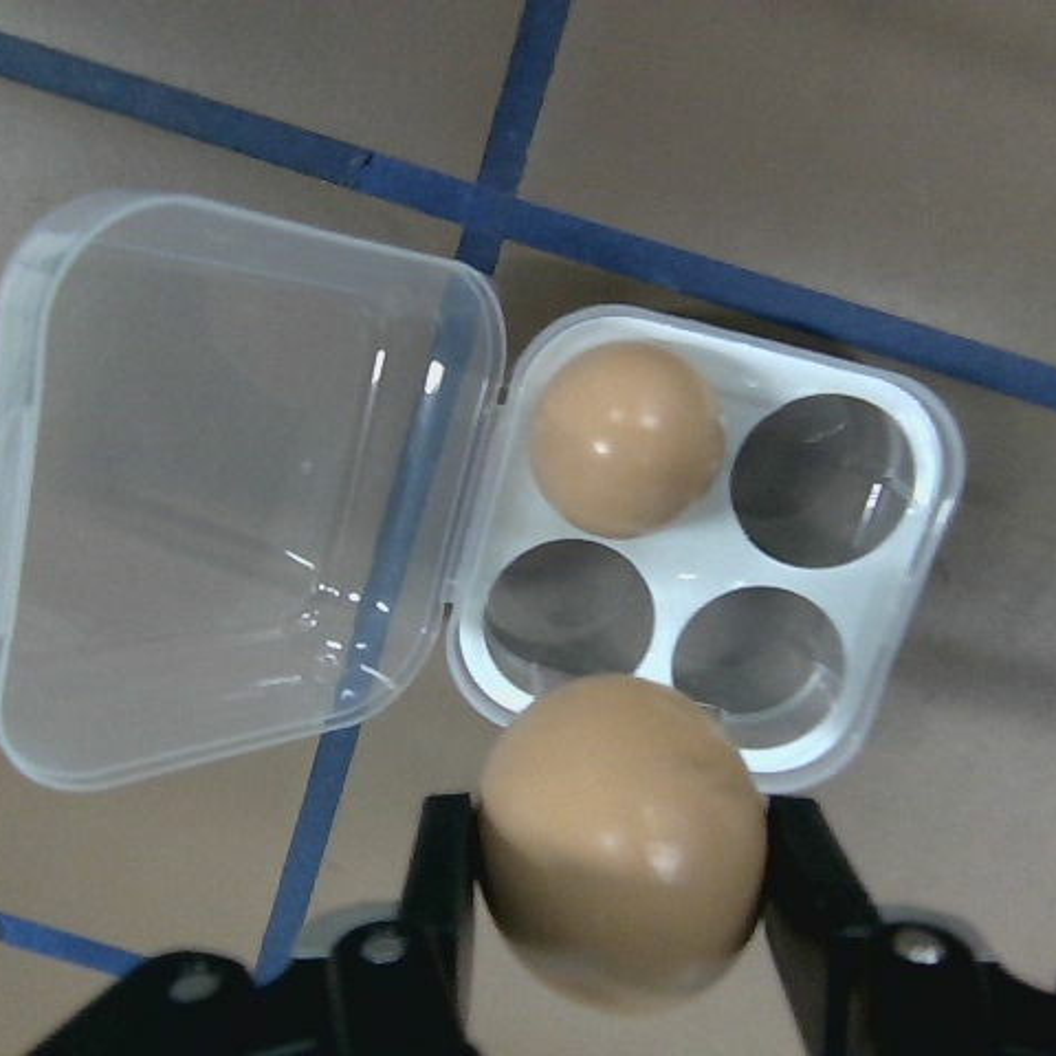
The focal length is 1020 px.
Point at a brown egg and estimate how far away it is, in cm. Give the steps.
Position in the image: (625, 841)
Opposite edges: (622, 676), (622, 1013)
Apparent span = 1013 - 676 = 337 px
Physical span ≈ 4.7 cm
Distance = focal length * physical span / apparent span = 1020 * 4.7 / 337 = 14.2 cm
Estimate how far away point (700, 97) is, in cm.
24.0
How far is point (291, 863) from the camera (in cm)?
29.5
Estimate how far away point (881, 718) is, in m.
0.278
